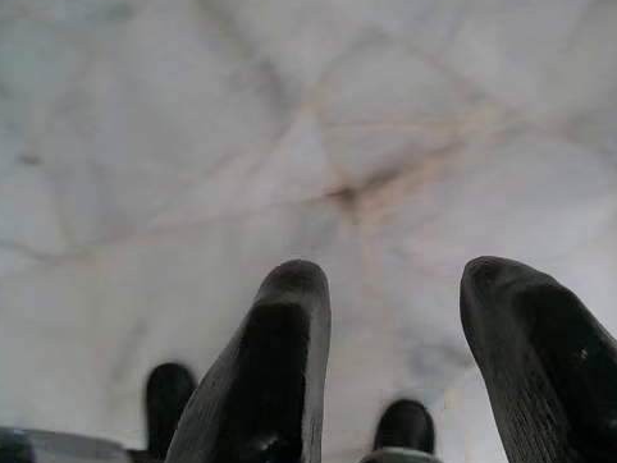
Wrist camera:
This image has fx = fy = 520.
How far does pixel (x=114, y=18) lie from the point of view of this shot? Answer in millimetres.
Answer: 864 millimeters
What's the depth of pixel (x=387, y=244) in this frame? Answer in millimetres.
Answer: 660 millimeters
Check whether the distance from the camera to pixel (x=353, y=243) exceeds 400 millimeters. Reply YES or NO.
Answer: YES
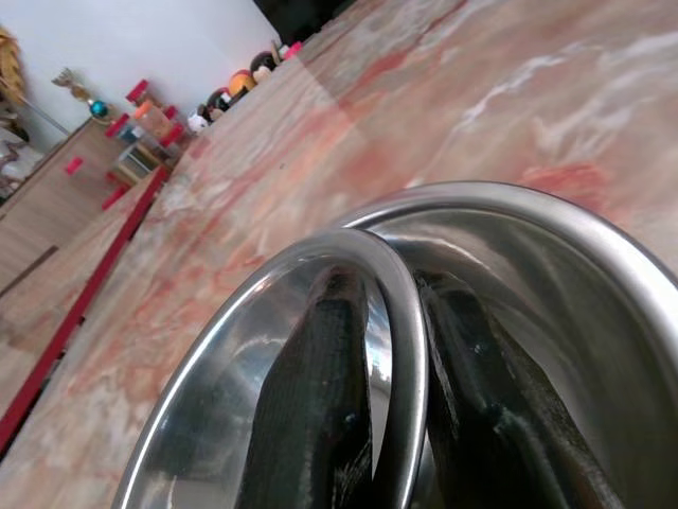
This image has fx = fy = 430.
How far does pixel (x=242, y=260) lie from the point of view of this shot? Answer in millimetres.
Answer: 347 millimeters
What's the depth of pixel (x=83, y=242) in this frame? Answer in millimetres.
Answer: 973 millimeters
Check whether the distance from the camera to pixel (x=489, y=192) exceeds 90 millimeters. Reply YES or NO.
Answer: YES
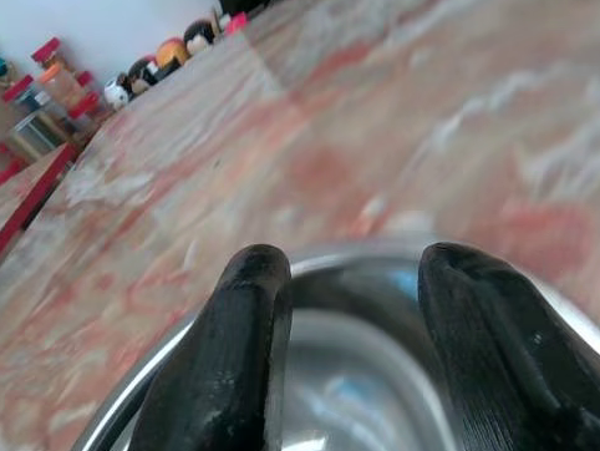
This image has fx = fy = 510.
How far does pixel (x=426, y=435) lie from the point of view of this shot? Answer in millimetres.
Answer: 142 millimeters
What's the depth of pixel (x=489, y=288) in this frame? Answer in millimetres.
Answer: 73 millimeters
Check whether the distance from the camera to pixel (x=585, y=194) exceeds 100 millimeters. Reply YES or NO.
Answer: YES
